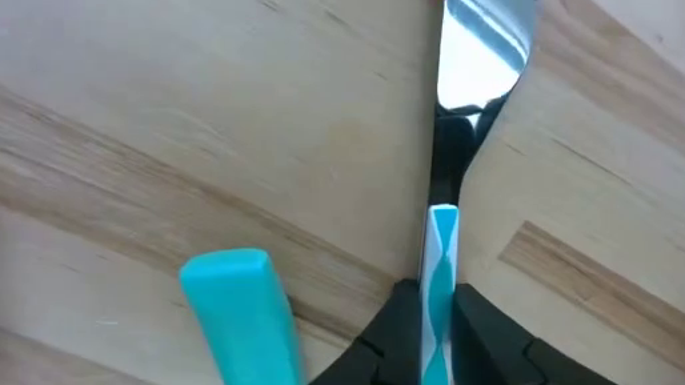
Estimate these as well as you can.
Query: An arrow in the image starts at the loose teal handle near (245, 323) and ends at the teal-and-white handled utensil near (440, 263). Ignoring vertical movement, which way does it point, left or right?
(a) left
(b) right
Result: b
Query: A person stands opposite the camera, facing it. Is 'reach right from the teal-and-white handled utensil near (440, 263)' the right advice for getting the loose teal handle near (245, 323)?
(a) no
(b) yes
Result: b
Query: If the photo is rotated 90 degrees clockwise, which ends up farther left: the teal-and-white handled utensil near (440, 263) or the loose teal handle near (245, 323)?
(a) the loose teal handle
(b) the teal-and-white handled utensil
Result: a
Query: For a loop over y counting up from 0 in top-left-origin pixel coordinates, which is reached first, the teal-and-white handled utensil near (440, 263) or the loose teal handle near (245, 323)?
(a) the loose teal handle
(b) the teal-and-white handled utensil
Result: b
